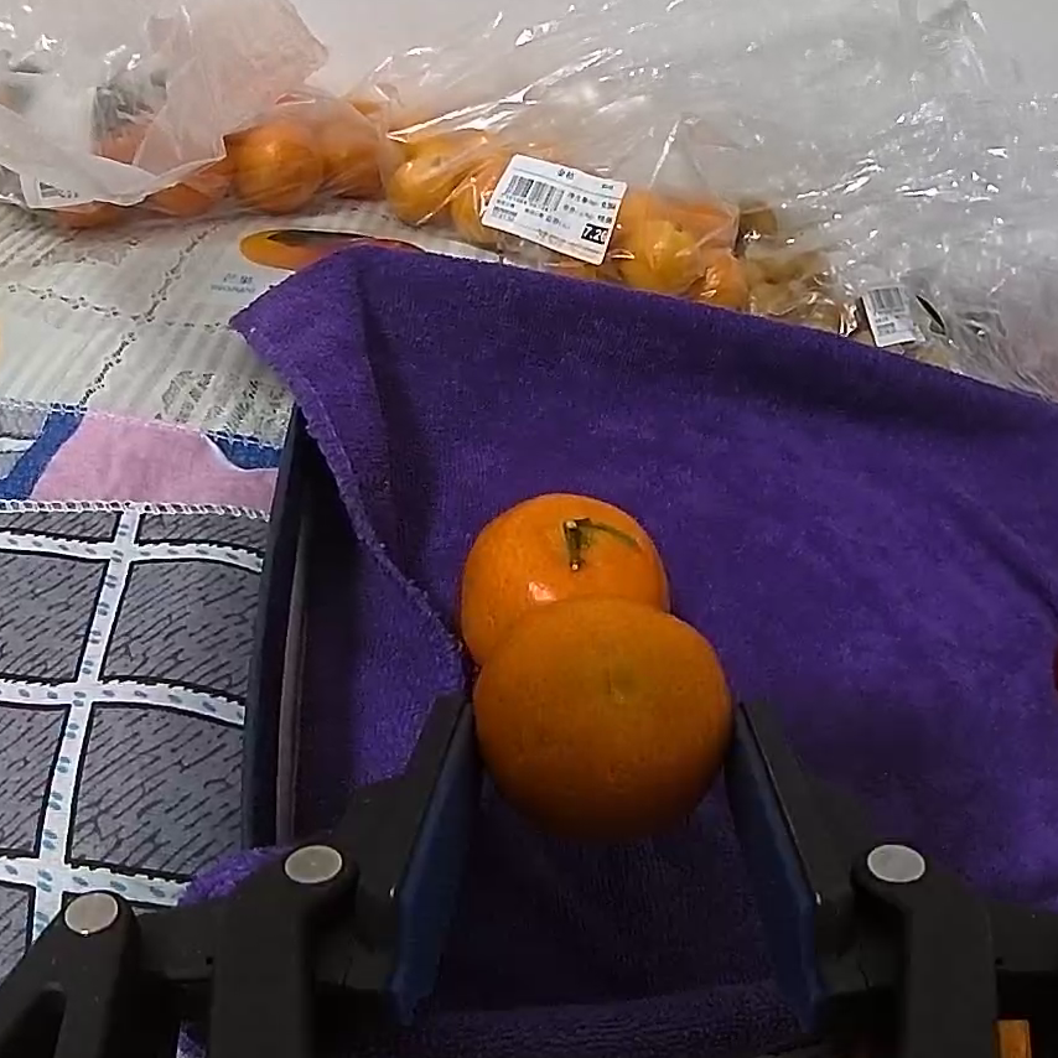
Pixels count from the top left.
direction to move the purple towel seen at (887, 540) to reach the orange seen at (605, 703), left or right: left
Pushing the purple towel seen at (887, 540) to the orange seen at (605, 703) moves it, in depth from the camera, closer
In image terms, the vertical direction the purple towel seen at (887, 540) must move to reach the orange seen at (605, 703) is down.
